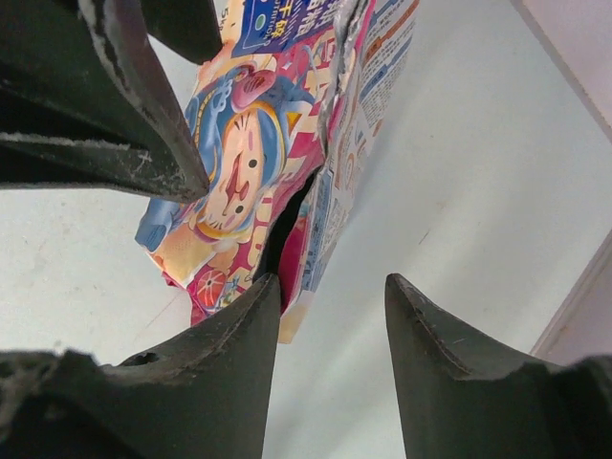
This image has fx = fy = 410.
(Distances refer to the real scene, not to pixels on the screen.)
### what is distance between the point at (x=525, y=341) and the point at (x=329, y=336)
Around 30.0 cm

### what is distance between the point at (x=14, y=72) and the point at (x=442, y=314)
Around 10.3 cm

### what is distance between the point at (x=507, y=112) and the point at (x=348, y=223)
Around 26.9 cm

